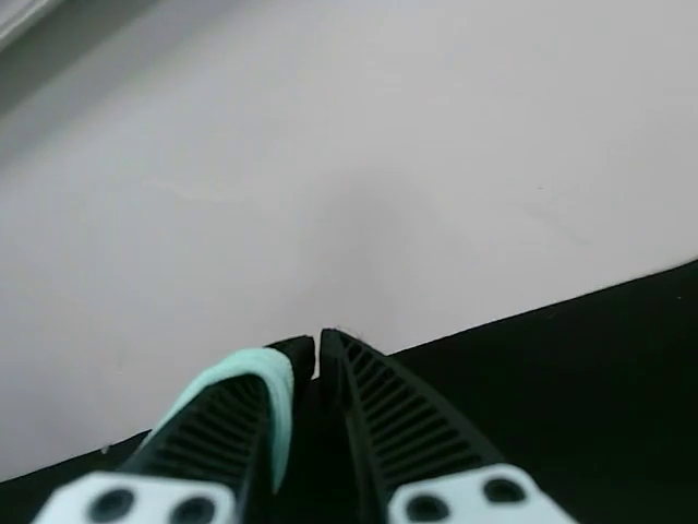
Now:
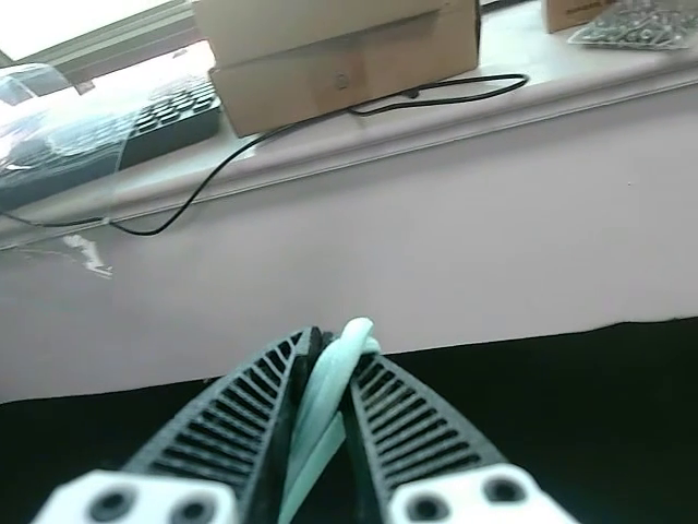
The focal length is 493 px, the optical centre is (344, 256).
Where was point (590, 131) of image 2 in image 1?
out of view
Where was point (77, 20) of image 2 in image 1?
out of view
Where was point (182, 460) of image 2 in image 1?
on the gripper
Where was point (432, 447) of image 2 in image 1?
on the gripper
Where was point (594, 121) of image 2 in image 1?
out of view
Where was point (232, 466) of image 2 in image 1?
on the gripper
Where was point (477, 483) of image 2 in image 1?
on the gripper
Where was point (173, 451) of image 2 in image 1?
on the gripper
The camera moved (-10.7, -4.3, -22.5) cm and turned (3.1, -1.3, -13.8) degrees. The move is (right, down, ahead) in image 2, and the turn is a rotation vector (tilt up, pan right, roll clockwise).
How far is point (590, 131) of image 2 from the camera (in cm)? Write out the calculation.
In image 1: out of view, so can't triangulate
Depth ≈ 40.5 cm
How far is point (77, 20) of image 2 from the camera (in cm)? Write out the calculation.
In image 1: out of view, so can't triangulate
Depth ≈ 66.7 cm
